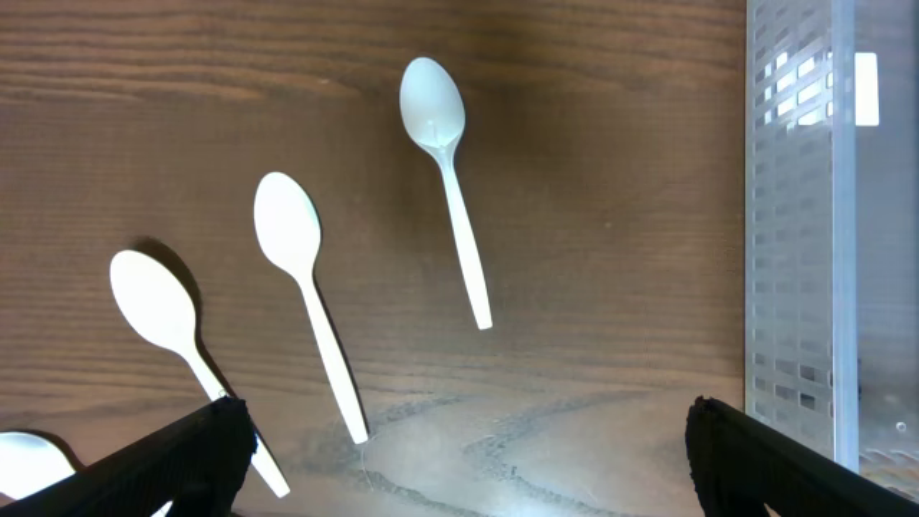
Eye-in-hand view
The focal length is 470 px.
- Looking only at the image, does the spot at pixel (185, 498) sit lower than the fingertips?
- Yes.
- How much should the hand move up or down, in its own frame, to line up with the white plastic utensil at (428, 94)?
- Around 0.038 m up, I think.
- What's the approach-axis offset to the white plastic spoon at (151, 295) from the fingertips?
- Roughly 0.162 m.
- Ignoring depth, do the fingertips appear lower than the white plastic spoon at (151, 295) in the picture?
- Yes.
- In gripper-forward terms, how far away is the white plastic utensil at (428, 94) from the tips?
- Roughly 0.226 m.
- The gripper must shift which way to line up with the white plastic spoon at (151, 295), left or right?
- Left, that's it.
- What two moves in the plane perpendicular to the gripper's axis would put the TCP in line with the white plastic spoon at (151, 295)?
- It's 0.182 m left and 0.065 m down in the gripper's frame.
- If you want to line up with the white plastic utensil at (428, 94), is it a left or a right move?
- Looks like left.
